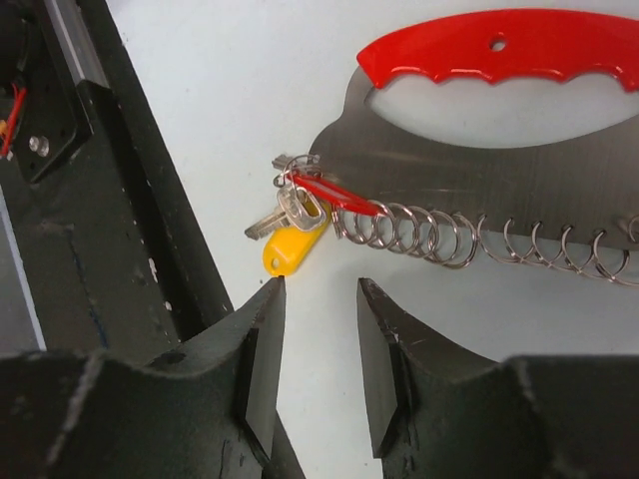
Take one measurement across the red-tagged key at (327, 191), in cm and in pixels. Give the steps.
Physical size ≈ 4.0 cm
Opposite edges: (293, 174), (374, 215)
Size in pixels = √((374 − 293)² + (215 − 174)²) = 91 px
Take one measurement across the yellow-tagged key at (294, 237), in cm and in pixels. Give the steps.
Physical size ≈ 1.7 cm
Opposite edges: (282, 228), (311, 249)
Size in pixels = √((311 − 282)² + (249 − 228)²) = 36 px
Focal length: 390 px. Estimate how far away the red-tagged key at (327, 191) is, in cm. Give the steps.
Depth = focal length × physical size ÷ size in pixels = 390 × 4.0 ÷ 91 = 17.1 cm
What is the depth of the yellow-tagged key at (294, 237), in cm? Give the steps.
Depth = focal length × physical size ÷ size in pixels = 390 × 1.7 ÷ 36 = 18.4 cm
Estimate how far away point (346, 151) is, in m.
0.179
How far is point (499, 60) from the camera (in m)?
0.152
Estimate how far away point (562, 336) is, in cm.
14.8
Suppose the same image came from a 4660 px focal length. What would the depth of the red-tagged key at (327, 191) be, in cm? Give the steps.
Depth = focal length × physical size ÷ size in pixels = 4660 × 4.0 ÷ 91 = 204.8 cm
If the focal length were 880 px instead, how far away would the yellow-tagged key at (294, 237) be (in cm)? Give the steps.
Depth = focal length × physical size ÷ size in pixels = 880 × 1.7 ÷ 36 = 41.6 cm
